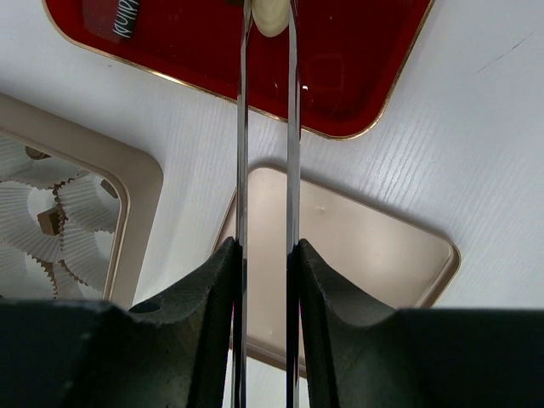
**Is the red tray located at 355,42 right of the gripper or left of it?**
Right.

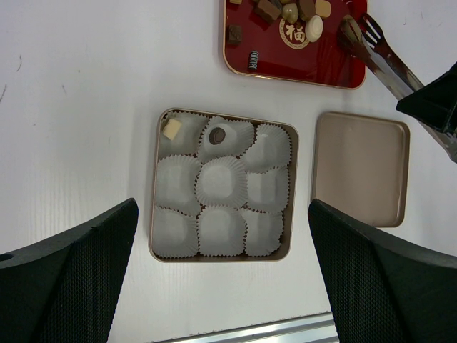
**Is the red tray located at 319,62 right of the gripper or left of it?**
Right.

